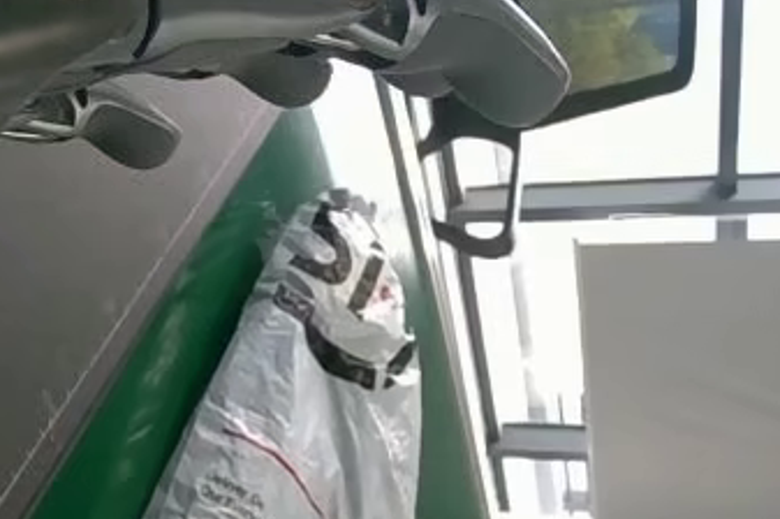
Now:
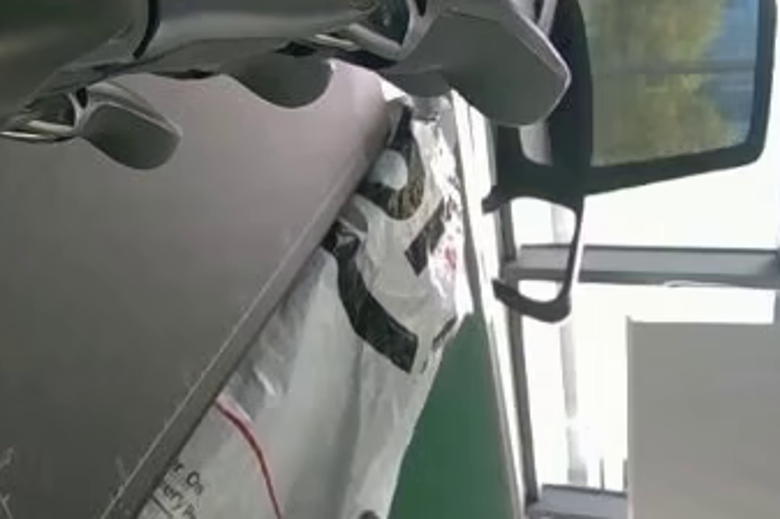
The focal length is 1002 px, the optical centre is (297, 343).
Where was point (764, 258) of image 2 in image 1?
[704, 184]
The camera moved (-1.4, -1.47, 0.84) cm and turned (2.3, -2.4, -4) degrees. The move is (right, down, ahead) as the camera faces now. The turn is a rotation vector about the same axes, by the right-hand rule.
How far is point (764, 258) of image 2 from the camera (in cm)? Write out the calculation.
Match in image 1: (704, 184)
Lens distortion: small
With the camera's turn undone = (704, 184) rotated by (-2.3, 2.4, 4) degrees = (760, 253)
Shift in y = 253 - 258 = -5 px, too small to triangulate
Depth ≈ 341.8 cm
